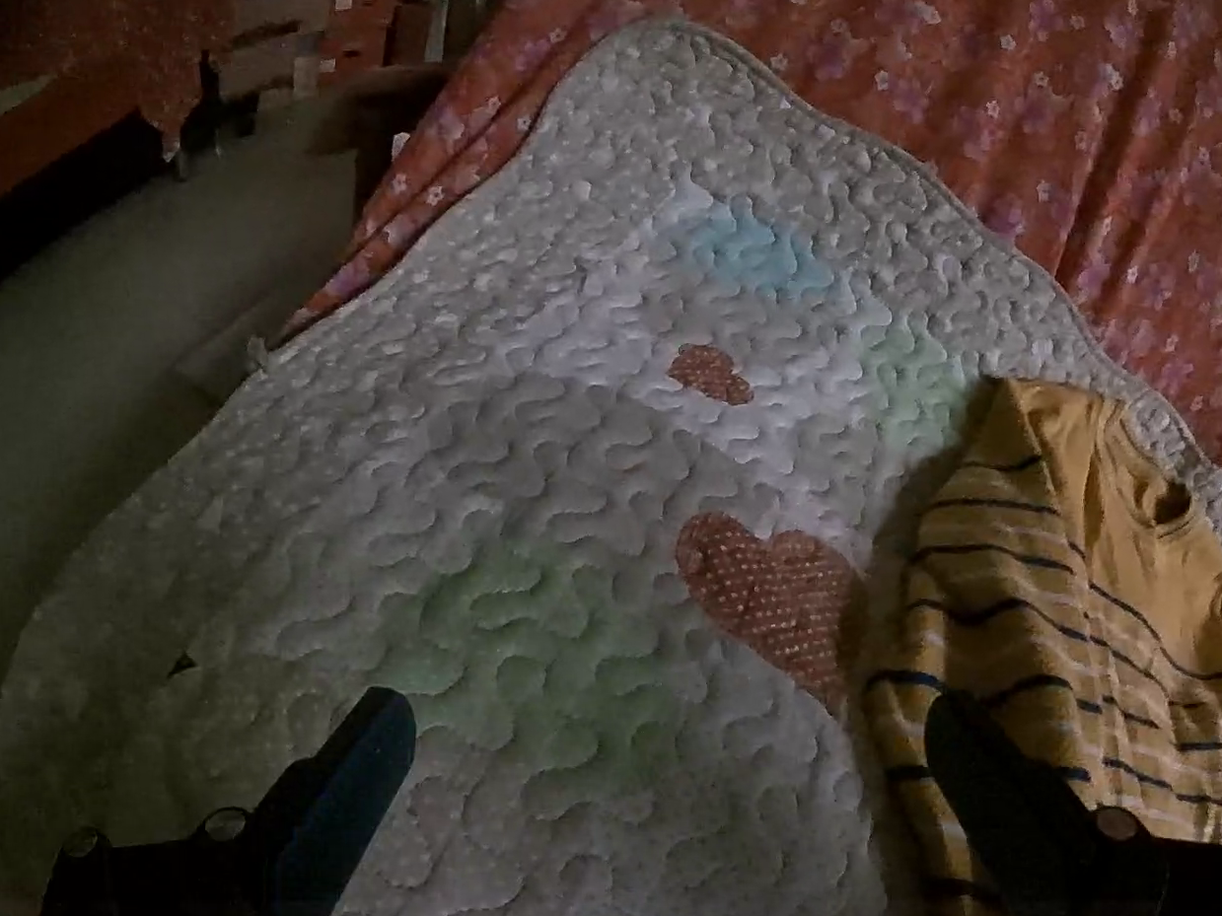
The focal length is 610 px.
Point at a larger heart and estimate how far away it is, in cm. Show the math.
Pixel: (762, 593)
Opposite edges: (687, 522), (843, 637)
Apparent size = sqrt((843 - 687)^2 + (637 - 522)^2) = 194 px
Real size: about 8.0 cm
Depth = focal length * real size / apparent size = 610 * 8.0 / 194 = 25.2 cm
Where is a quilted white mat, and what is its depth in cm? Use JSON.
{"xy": [528, 593], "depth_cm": 19.8}
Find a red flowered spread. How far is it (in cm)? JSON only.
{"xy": [1069, 99], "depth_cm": 27.7}
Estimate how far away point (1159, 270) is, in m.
0.306
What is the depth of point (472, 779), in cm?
15.1
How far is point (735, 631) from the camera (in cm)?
21.7
